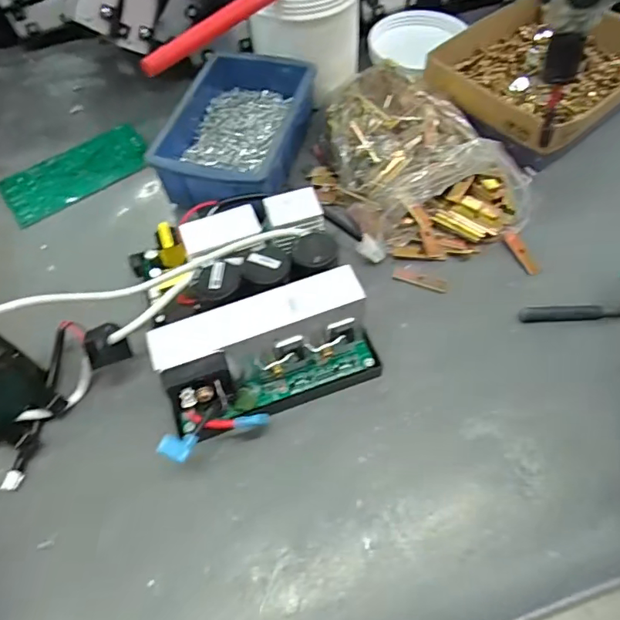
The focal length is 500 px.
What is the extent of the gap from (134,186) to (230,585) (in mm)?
314

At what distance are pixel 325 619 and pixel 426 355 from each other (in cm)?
16.1

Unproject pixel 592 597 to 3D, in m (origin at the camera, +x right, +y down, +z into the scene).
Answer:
(0.144, 0.146, 0.253)

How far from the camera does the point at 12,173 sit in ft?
1.415

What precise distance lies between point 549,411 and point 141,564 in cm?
24.7

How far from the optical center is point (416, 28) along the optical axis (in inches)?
19.52

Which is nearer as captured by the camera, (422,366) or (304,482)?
(304,482)

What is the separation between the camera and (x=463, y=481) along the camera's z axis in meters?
0.279

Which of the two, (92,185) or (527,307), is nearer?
(527,307)

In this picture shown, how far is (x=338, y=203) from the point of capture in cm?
39.5

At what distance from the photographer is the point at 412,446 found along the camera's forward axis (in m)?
0.291

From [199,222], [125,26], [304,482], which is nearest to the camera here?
[304,482]

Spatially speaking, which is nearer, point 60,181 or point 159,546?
point 159,546

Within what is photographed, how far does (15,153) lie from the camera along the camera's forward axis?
0.446 metres

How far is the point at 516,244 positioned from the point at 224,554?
281 mm

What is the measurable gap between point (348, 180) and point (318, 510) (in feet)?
0.773

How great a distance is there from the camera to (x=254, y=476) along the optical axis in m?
0.290

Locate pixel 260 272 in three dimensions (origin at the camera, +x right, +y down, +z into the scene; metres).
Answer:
(-0.029, -0.022, 0.290)

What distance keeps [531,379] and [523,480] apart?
64mm

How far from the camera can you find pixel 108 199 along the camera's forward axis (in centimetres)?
41.2

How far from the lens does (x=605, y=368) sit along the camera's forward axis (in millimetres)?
304

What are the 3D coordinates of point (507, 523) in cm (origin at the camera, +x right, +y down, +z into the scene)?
(10.6, 11.5, 26.8)

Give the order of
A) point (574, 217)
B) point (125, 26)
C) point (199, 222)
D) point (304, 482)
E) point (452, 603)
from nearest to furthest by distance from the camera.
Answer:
point (452, 603) < point (304, 482) < point (199, 222) < point (574, 217) < point (125, 26)
